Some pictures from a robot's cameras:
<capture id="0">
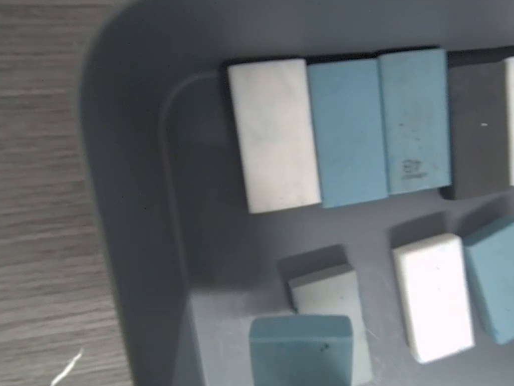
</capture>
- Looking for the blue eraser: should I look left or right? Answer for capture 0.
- Right
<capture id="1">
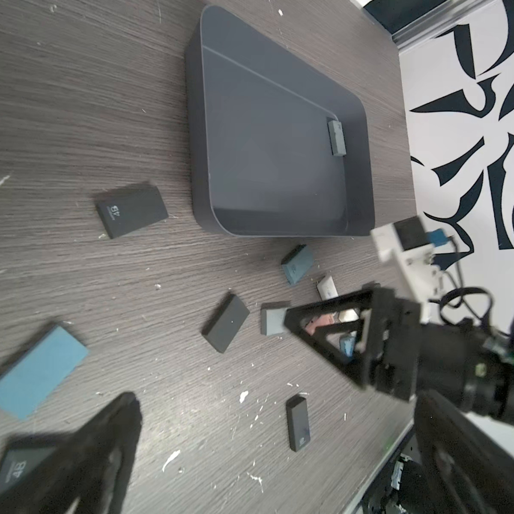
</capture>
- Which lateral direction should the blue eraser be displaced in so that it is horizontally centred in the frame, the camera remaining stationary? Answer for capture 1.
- Right
